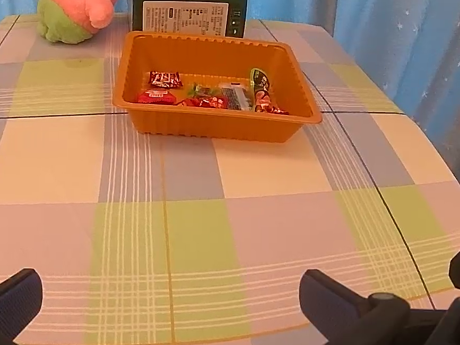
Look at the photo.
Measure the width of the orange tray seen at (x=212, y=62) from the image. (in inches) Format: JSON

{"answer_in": 10.7}

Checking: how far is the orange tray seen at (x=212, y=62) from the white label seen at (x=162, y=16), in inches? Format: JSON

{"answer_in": 4.9}

